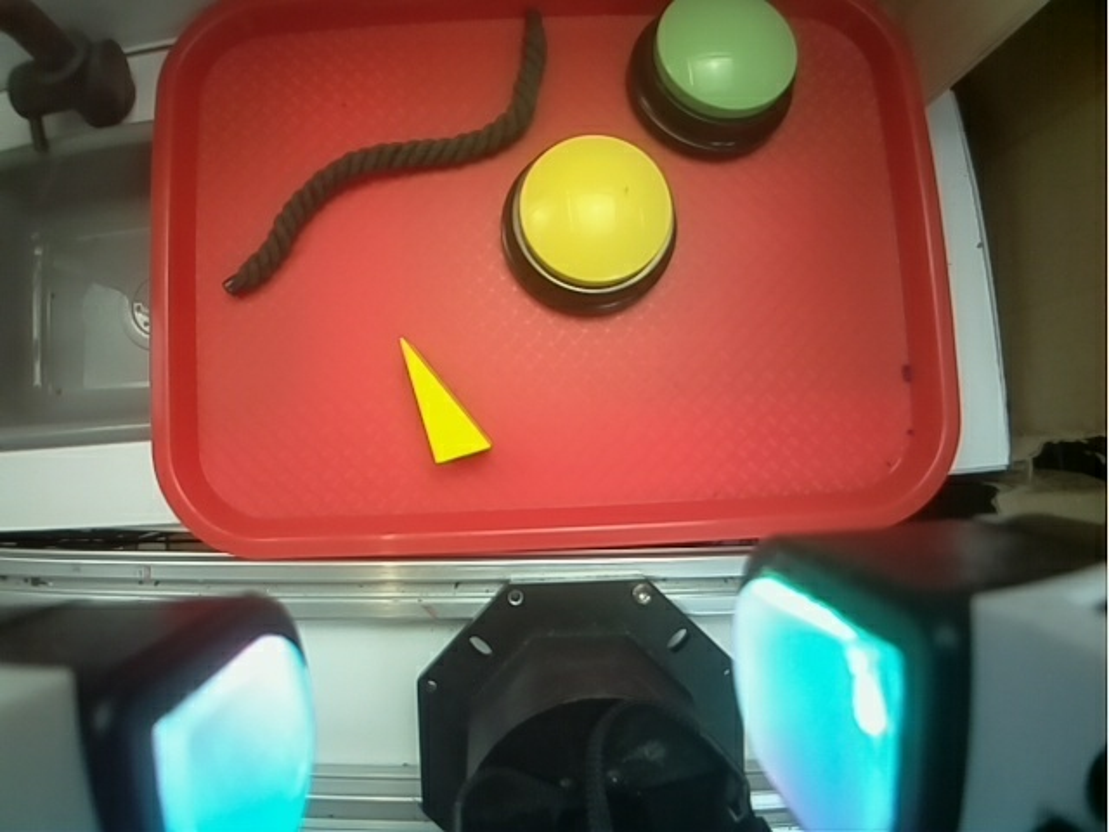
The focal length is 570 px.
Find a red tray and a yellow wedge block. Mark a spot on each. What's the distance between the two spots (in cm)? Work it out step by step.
Red tray: at (730, 449), depth ≈ 30.8 cm
Yellow wedge block: at (442, 409), depth ≈ 29.6 cm
Difference in the image plane ≈ 15.5 cm
Depth difference = 30.8 − 29.6 = 1.2 cm
Distance = √(difference in the image plane² + depth difference²) = √(15.5² + 1.2²) = 15.5 cm
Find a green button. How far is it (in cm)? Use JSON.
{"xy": [726, 63], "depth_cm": 28.2}
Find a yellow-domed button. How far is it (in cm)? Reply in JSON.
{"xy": [593, 217], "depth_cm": 27.7}
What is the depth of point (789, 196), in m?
0.32
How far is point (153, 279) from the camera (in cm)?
29.6
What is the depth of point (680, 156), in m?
0.32
